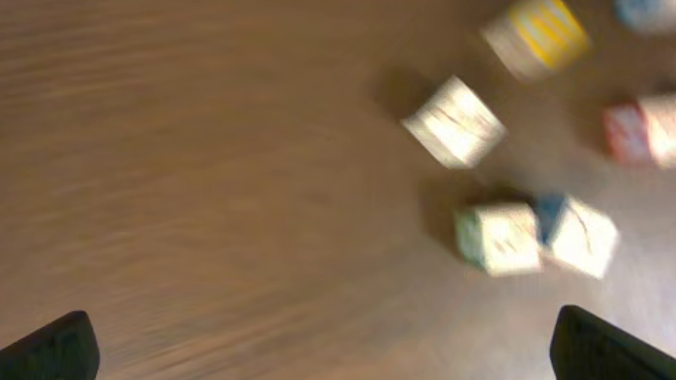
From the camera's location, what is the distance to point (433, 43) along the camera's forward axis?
26.9 centimetres

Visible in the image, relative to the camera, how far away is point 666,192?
0.292 m

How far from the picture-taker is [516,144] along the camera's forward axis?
0.908 ft

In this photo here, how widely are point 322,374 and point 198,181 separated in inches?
4.96

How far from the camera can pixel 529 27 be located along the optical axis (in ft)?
0.802

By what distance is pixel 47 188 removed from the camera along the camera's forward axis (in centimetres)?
23.7

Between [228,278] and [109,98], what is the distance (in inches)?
4.53

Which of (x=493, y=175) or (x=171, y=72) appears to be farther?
(x=493, y=175)

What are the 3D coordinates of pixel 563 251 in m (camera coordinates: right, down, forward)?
(0.119, 0.032, 0.248)

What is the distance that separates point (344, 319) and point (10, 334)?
0.567ft

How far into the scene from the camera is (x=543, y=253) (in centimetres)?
25.7

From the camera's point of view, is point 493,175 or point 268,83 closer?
point 268,83

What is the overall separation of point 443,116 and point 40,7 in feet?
0.715

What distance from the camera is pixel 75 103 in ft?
0.783

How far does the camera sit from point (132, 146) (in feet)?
0.798

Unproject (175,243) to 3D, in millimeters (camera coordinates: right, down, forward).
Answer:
(-87, 28, 247)

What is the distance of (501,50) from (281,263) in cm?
17.5

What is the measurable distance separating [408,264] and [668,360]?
0.193 metres

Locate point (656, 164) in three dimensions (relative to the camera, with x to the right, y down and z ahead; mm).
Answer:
(199, -16, 291)

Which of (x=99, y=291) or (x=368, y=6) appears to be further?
(x=368, y=6)

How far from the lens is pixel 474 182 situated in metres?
0.273
